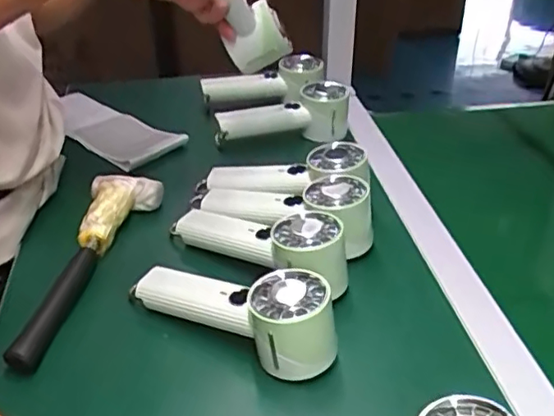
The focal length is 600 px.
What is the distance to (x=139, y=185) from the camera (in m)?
0.632

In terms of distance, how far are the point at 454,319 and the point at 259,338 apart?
0.592ft

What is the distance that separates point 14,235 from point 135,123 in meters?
0.253

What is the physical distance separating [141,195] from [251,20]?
213 mm

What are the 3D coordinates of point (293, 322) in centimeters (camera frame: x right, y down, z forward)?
(1.2, 8.3, 43.2)

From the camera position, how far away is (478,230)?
1.334 meters

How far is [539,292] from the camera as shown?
1.295m

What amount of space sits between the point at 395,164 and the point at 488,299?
26.4 centimetres

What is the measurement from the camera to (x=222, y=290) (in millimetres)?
494

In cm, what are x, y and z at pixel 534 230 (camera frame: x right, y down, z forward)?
(52.1, 4.5, 120.4)

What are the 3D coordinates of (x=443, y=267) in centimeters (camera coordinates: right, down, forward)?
(16.8, 6.1, 60.2)

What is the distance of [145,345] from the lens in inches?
20.57

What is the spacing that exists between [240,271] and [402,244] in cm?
17.1

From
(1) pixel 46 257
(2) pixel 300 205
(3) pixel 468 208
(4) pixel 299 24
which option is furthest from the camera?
(3) pixel 468 208

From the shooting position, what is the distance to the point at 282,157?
763mm

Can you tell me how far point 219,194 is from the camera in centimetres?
63.0

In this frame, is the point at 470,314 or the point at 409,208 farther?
the point at 409,208

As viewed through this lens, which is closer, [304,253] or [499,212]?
[304,253]

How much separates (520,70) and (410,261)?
7.441 feet

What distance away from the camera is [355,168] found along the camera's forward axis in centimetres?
61.0

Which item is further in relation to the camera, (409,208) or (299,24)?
(299,24)

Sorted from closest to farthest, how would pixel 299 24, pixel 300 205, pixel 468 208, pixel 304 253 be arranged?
pixel 304 253, pixel 300 205, pixel 299 24, pixel 468 208

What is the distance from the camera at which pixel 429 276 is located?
1.887 ft
